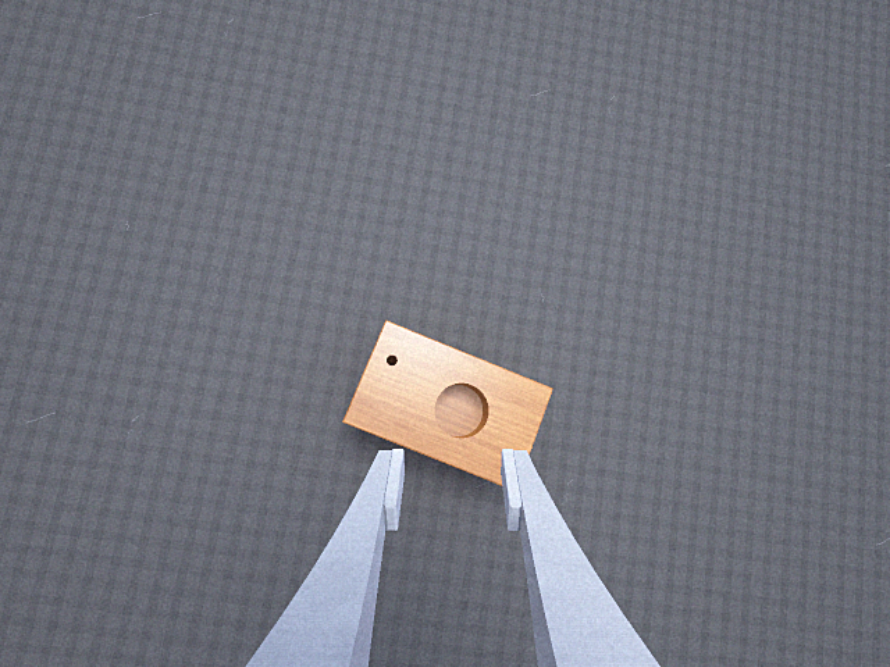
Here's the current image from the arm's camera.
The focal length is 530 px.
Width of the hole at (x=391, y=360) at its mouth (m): 0.004
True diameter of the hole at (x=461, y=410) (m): 0.022
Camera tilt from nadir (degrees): 10
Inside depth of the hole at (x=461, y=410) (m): 0.015
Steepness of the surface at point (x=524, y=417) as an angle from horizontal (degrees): 0
